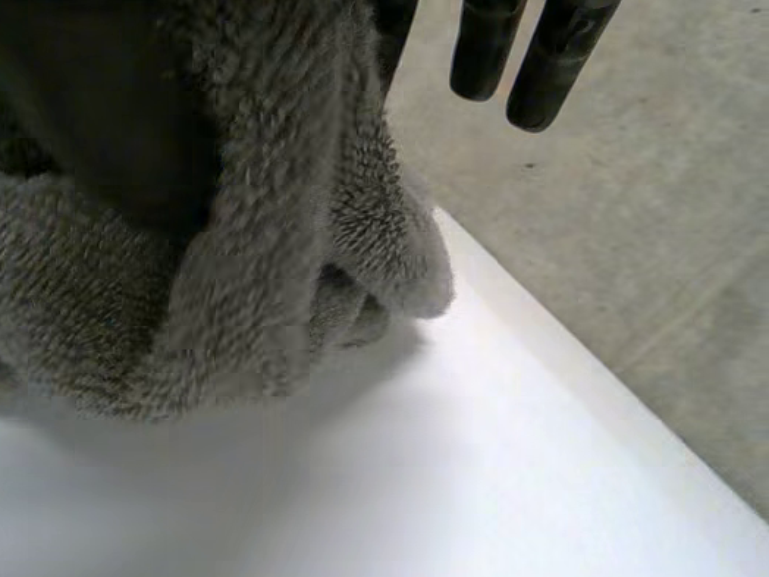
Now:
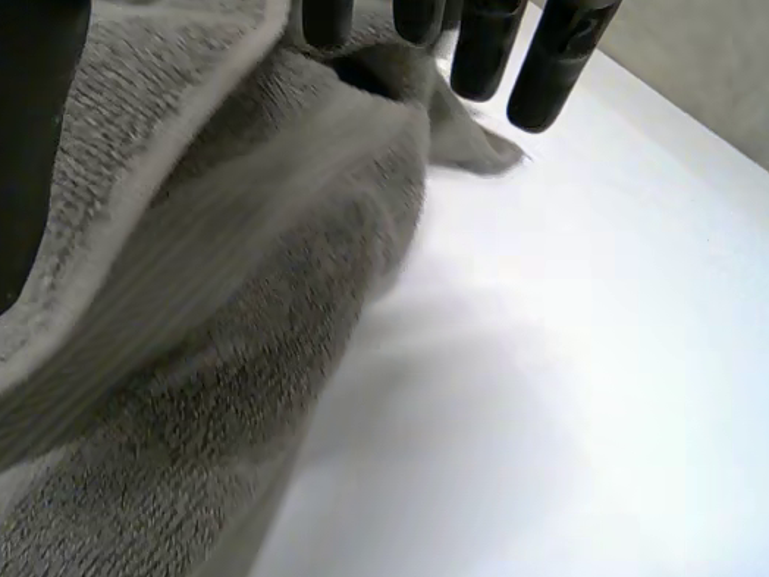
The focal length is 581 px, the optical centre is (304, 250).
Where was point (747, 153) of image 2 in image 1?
[647, 403]
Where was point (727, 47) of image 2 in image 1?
[623, 272]
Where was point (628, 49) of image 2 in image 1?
[515, 252]
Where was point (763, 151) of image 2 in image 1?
[666, 405]
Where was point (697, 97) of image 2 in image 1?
[590, 323]
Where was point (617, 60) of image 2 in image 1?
[501, 263]
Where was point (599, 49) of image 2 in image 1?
[482, 246]
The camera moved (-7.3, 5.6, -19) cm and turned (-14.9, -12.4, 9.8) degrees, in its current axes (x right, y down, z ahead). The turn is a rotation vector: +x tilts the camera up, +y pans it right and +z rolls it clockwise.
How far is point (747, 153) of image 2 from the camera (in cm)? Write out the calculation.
Match in image 1: (647, 403)
Lens distortion: small
Without the rotation = (647, 403) rotated by (14.9, 12.4, -9.8) degrees = (845, 181)
Shift in x = 845 − 747 = 98 px
Pixels from centre = 845 − 304 = 541 px
Depth = (focal length × move right − pixels from centre × move ahead) ÷ shift = (581 × (-7.3) − 541 × (-19)) ÷ 98 = (-4241.3 − (-10279)) ÷ 98 = 6037.7 ÷ 98 = 61.6 cm
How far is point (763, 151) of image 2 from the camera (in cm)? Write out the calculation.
Match in image 1: (666, 405)
Lens distortion: small
Without the rotation = (666, 405) rotated by (14.9, 12.4, -9.8) degrees = (871, 179)
Shift in x = 871 − 763 = 108 px
Pixels from centre = 871 − 304 = 567 px
Depth = (focal length × move right − pixels from centre × move ahead) ÷ shift = (581 × (-7.3) − 567 × (-19)) ÷ 108 = (-4241.3 − (-10773)) ÷ 108 = 6531.7 ÷ 108 = 60.5 cm
